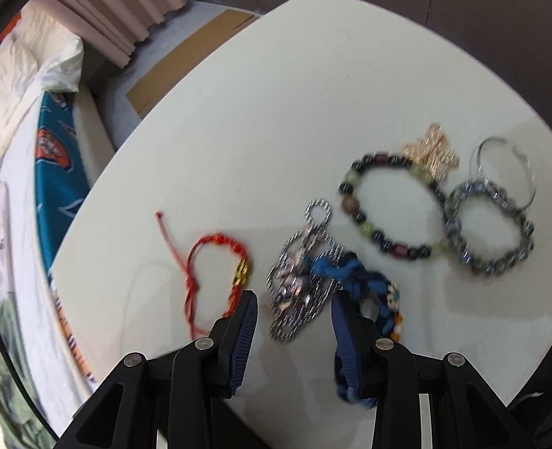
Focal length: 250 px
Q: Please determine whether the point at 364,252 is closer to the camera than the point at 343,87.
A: yes
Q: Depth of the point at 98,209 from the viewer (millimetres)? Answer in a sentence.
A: The camera is 184 mm from the point at 98,209.
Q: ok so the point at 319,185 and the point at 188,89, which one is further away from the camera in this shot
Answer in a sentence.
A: It would be the point at 188,89.
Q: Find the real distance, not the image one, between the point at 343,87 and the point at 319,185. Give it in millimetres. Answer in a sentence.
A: That's roughly 74 mm.
